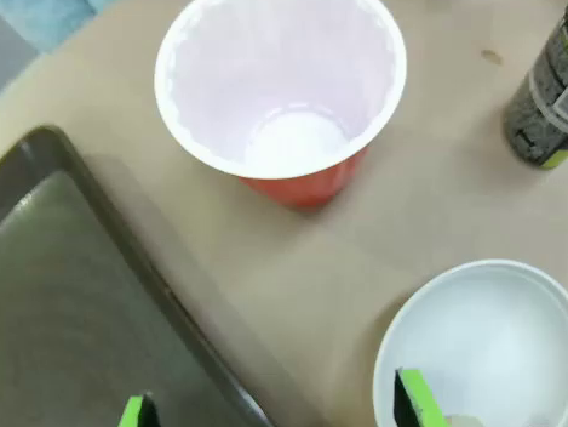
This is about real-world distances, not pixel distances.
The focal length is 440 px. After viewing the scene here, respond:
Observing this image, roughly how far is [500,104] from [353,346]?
0.603 ft

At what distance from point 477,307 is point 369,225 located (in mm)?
76

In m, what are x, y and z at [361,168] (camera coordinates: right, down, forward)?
(0.046, -0.027, 0.254)

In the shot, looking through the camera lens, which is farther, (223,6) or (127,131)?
(127,131)

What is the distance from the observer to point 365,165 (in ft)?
0.835

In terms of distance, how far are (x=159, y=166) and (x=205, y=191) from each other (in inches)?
1.29

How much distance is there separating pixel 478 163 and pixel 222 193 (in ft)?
0.521

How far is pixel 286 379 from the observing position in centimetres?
22.8

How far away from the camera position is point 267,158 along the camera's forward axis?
0.246 meters

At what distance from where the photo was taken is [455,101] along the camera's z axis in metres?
0.267

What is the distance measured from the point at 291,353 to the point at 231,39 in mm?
166

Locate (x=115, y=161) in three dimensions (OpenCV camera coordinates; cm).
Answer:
(-10.3, -3.2, 25.5)

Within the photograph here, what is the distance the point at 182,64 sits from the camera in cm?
18.3

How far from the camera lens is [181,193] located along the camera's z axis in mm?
251

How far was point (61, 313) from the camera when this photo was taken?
9.01 inches

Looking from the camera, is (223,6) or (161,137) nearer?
(223,6)

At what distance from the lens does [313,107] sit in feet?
0.823

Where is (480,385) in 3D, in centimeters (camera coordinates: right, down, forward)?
(10.9, 9.3, 21.3)

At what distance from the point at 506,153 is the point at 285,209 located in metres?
0.148

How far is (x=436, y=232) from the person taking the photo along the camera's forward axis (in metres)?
0.243
